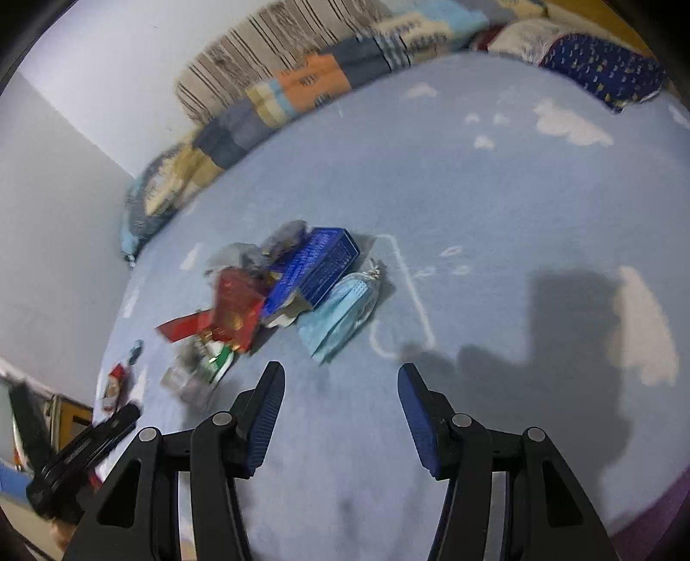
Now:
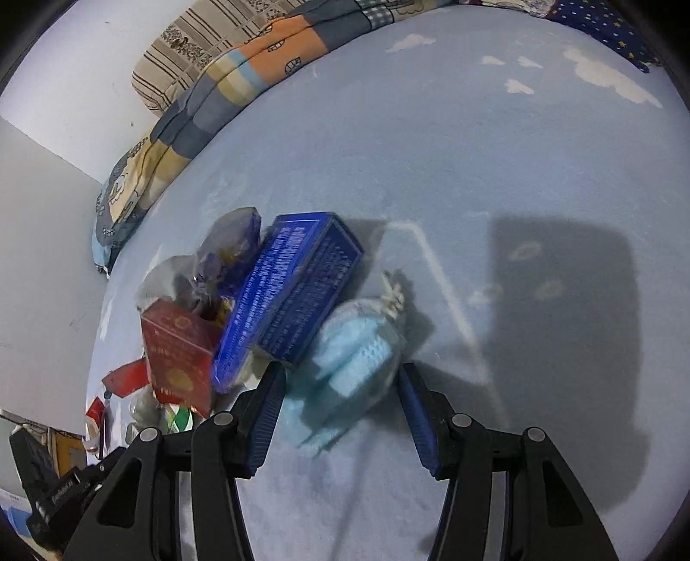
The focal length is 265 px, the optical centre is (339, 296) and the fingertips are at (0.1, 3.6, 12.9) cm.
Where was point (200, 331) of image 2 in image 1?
[257, 287]
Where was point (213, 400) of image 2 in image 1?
[255, 335]
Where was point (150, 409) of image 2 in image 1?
[190, 356]
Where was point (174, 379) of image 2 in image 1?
[228, 320]
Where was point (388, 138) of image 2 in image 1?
[385, 179]
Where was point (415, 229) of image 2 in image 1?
[391, 238]
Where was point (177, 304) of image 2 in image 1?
[241, 271]
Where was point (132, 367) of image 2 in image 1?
[183, 320]
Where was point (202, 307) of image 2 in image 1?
[258, 274]
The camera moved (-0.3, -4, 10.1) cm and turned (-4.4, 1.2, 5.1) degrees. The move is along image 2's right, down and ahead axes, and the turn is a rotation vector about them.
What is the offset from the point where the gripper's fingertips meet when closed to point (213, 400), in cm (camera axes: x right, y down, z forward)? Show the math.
Same point in image 1: (255, 335)
Lens distortion: too large to triangulate
Depth ≈ 16.1 cm
Right of the camera ≈ -8.9 cm
Down from the camera ≈ 7.3 cm
Offset = (right, down, depth) - fingertips = (-8.9, 7.3, 16.1) - (0.1, 3.6, 12.9) = (-9.0, 3.7, 3.2) cm
Would closing now pinch that exact spot? no
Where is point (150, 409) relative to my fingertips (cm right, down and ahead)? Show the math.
Same point in image 1: (190, 356)
Lens distortion: too large to triangulate
Depth ≈ 19.8 cm
Right of the camera ≈ -19.1 cm
Down from the camera ≈ 11.4 cm
Offset = (right, down, depth) - fingertips = (-19.1, 11.4, 19.8) - (0.1, 3.6, 12.9) = (-19.2, 7.8, 6.9) cm
Would closing now pinch that exact spot? no
